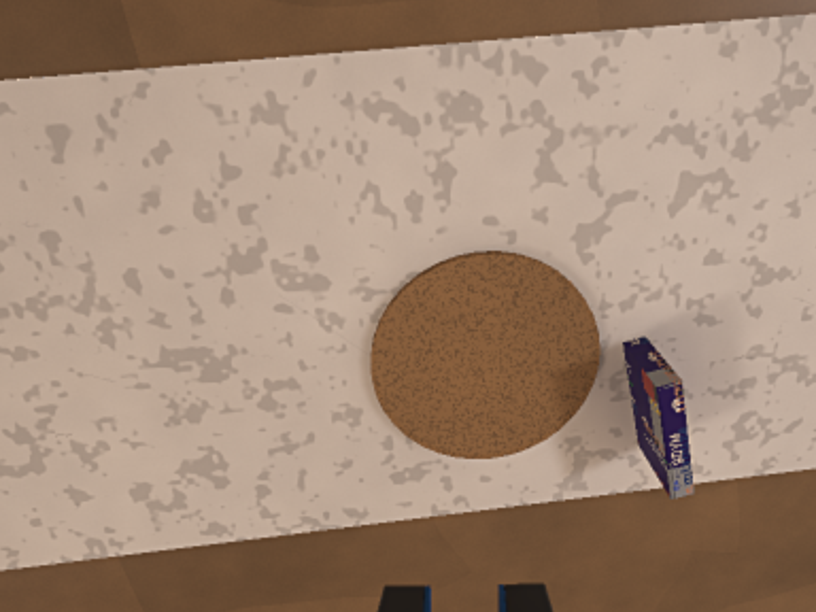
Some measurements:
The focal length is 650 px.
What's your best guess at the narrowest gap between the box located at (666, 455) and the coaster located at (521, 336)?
1.1 centimetres
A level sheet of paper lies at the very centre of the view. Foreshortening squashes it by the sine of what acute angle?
67 degrees
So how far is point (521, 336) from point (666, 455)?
7.4 centimetres
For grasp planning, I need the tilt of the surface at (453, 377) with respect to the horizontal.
0 degrees
